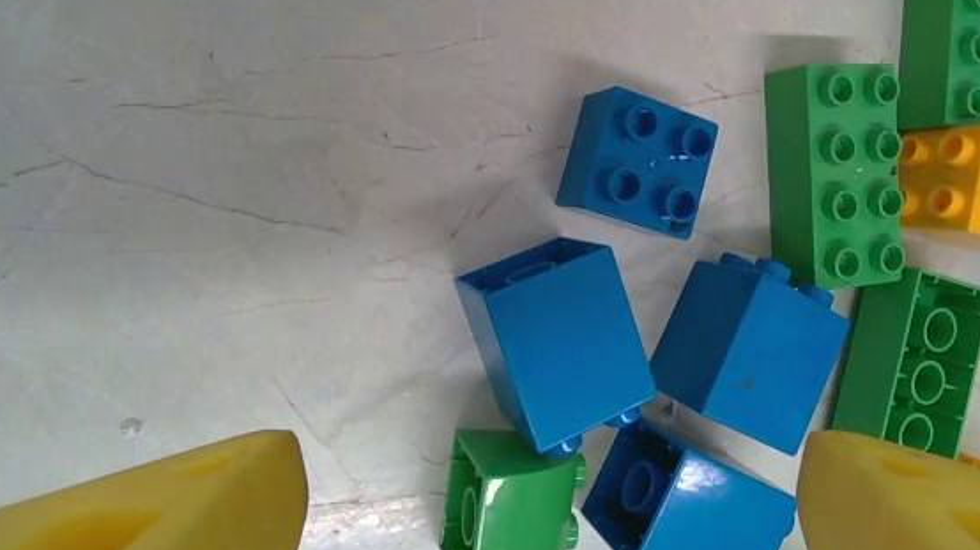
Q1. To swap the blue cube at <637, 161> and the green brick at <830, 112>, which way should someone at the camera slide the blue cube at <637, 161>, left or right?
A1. Right

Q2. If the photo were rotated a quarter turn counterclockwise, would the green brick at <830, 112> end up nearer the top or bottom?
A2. Top

